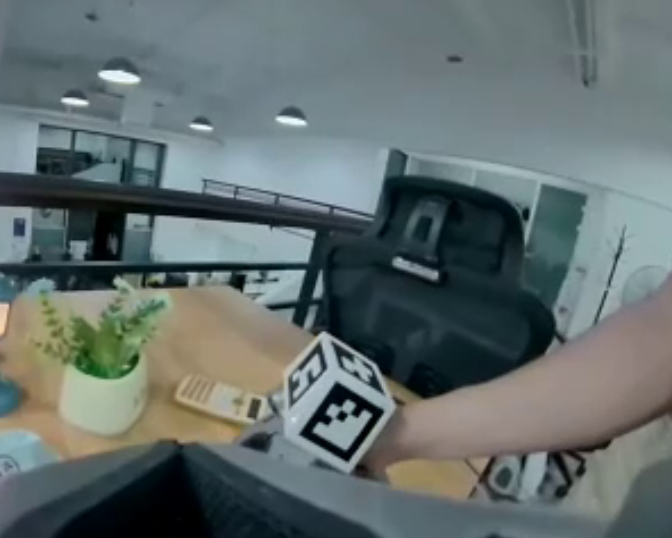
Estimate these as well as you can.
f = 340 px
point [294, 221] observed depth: 1.27 metres
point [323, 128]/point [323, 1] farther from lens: Point [323, 128]
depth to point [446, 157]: 5.89 metres
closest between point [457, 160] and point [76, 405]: Point [76, 405]
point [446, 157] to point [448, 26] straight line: 2.60 metres
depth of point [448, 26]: 3.43 metres
